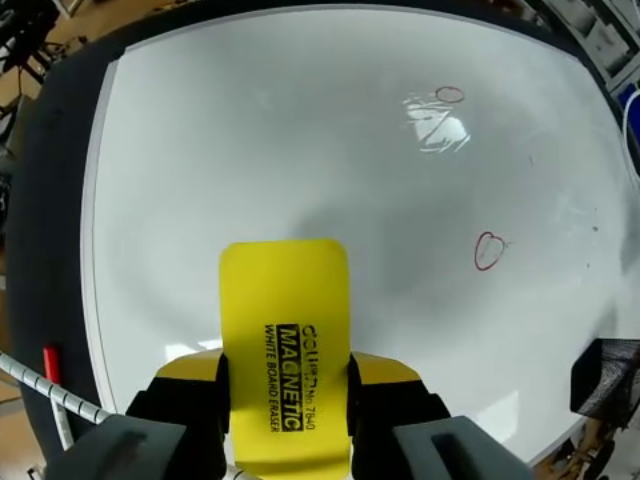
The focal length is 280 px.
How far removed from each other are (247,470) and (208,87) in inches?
11.18

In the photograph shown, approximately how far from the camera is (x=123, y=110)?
212 millimetres

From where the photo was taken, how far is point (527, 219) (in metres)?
0.218

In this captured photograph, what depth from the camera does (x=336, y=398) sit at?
0.091 meters

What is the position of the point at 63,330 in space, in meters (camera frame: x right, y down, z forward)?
(-0.239, 0.089, 0.172)

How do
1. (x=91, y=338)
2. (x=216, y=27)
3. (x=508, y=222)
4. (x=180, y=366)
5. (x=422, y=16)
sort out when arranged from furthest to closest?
(x=422, y=16) → (x=216, y=27) → (x=508, y=222) → (x=91, y=338) → (x=180, y=366)

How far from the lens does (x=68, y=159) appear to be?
202mm

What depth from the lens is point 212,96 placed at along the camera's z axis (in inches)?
8.61

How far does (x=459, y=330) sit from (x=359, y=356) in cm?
14.1

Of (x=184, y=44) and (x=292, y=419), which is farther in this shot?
(x=184, y=44)

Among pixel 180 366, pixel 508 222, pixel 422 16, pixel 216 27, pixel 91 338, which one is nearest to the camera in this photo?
pixel 180 366

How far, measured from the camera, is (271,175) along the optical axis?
0.681ft

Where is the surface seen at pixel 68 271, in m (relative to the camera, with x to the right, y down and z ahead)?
(-0.232, 0.032, 0.183)

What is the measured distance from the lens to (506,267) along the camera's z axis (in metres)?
0.208

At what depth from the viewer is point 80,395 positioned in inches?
6.37

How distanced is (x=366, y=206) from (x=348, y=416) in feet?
0.498

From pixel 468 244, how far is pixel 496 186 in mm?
69

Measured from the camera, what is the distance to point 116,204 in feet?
0.638

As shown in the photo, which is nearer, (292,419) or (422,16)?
(292,419)

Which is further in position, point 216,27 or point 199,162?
point 216,27

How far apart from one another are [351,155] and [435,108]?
4.15 inches

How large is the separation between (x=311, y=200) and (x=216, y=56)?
0.614 feet

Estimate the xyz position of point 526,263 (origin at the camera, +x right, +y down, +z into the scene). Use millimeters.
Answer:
(193, 23, 210)
